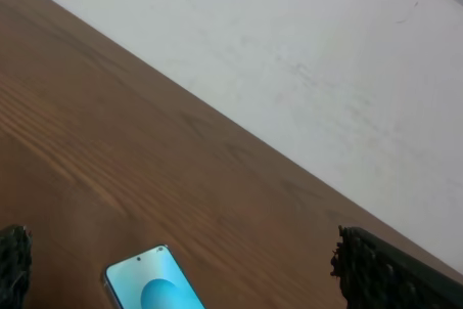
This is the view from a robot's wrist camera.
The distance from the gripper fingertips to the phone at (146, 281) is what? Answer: 19.0 centimeters.
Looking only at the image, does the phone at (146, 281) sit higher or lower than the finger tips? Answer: Lower.
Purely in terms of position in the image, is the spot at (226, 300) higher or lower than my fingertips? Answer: Lower.
